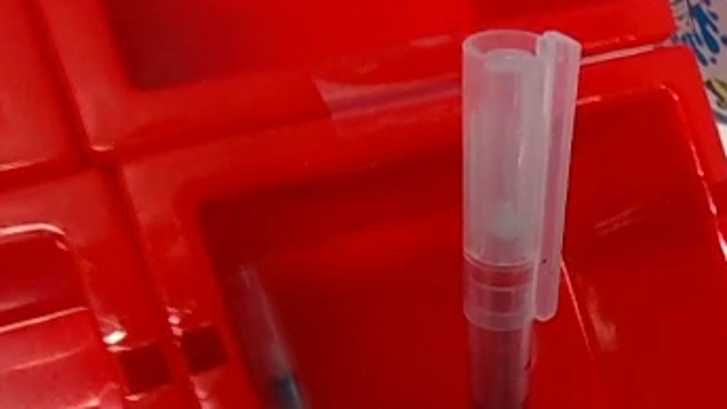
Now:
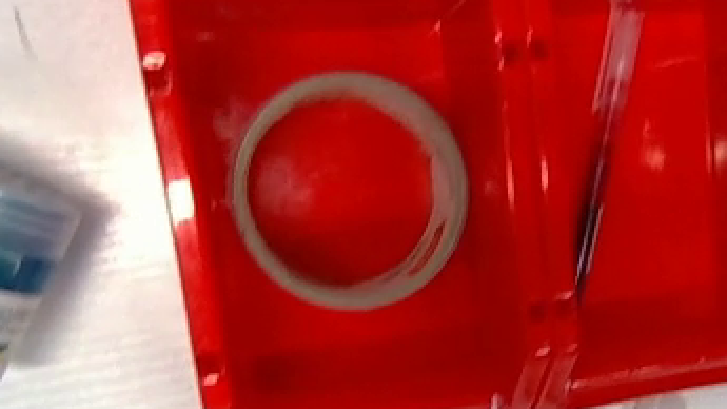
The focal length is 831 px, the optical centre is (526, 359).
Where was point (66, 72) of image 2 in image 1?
out of view
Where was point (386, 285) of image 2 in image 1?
out of view
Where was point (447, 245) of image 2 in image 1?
out of view
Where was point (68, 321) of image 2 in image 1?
out of view
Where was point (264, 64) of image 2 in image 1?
out of view
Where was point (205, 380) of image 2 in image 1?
out of view
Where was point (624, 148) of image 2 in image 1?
out of view
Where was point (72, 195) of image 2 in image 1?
out of view
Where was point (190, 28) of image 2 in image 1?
out of view
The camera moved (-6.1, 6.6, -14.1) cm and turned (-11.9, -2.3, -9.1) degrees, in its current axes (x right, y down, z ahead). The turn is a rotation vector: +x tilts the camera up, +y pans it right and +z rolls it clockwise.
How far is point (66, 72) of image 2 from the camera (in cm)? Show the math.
In image 1: out of view, so can't triangulate
Depth: about 30.5 cm
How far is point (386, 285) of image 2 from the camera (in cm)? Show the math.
In image 1: out of view, so can't triangulate
Depth: about 32.1 cm
